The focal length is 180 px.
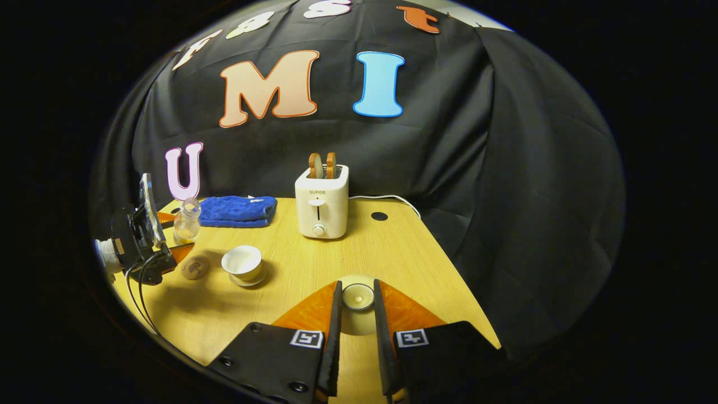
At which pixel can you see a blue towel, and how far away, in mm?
(238, 211), 485 mm

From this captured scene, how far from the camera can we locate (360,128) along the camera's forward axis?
54.4 cm

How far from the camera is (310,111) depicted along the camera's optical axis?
50.8 cm

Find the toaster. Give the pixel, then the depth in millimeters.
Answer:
[321,209], 400 millimeters

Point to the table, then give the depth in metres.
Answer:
(313, 269), 0.351 metres

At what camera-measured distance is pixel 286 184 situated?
0.645 m

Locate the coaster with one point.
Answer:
(195, 266)

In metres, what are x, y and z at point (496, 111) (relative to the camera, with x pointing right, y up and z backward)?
(0.510, 0.405, -0.437)

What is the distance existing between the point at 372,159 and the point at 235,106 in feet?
1.818

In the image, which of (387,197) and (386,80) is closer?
(386,80)

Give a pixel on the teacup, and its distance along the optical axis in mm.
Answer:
(242, 262), 292 mm

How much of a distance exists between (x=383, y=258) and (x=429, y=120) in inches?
19.95

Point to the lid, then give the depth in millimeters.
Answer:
(358, 297), 128 millimeters

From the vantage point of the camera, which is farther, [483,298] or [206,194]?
[206,194]

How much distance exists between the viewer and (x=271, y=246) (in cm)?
40.6

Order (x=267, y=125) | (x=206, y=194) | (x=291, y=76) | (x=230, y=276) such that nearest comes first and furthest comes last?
(x=230, y=276)
(x=291, y=76)
(x=267, y=125)
(x=206, y=194)

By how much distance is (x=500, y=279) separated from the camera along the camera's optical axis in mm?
498

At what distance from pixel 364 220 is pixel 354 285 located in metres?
0.415

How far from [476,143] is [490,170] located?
12.6 cm

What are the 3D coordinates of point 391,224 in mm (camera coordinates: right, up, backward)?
(93, -59, -529)

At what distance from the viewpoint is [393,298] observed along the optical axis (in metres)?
0.112

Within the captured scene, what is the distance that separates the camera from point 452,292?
0.928 ft

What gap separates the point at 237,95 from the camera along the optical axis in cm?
39.9
